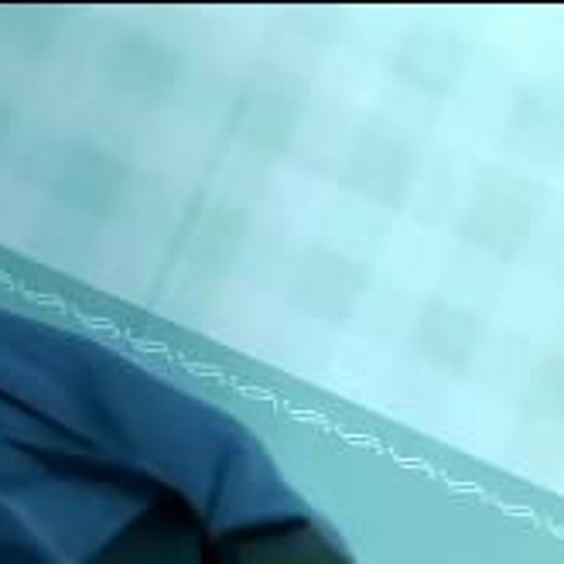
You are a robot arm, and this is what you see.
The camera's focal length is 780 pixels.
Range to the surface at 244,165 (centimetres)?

The surface at 244,165 sits about 48.5 cm away.

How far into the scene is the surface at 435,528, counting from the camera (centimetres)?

Approximately 47.8 cm.

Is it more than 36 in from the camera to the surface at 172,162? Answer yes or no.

no

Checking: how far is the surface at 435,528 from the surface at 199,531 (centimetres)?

~35.3 cm

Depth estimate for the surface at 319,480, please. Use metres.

Depth: 0.472 m.

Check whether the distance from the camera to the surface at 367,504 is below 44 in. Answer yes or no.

yes

